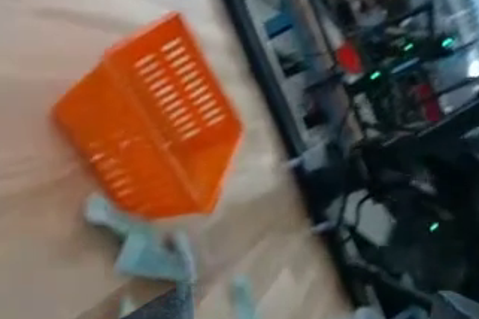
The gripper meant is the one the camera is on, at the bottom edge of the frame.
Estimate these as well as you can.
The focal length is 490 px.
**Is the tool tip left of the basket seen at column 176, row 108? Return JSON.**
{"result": false}

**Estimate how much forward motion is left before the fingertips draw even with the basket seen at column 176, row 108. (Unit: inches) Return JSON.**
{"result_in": 13}

